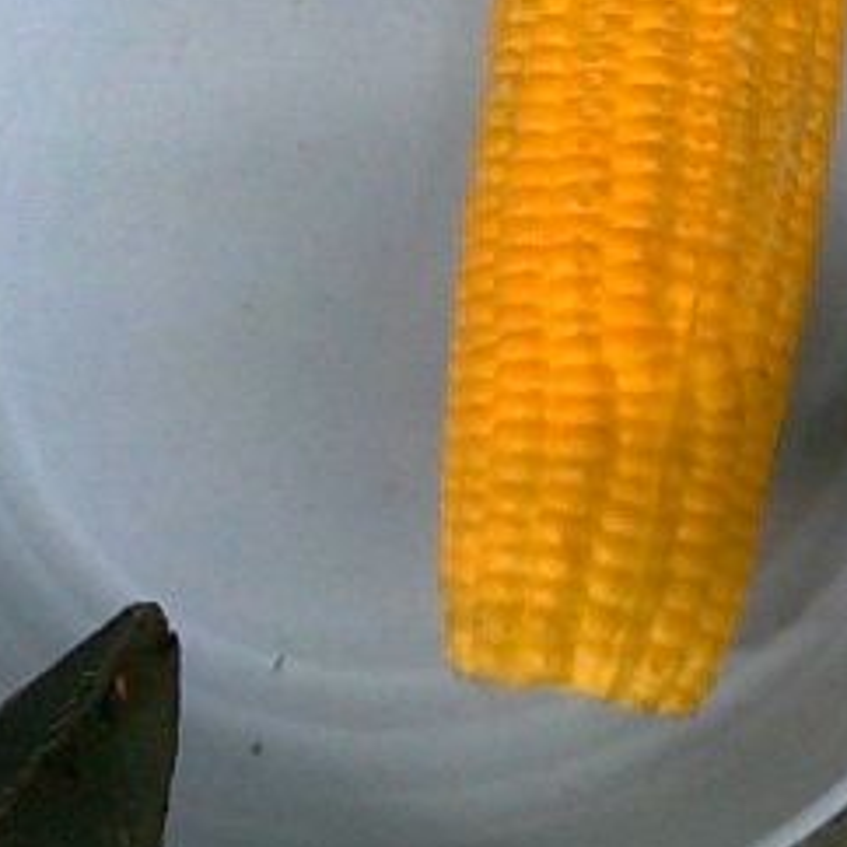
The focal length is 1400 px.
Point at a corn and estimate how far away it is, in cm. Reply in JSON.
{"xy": [656, 152], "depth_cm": 17.5}
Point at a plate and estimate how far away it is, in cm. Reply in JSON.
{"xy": [40, 239], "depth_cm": 23.5}
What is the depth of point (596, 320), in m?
0.171
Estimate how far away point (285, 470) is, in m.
0.219
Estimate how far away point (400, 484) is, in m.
0.215
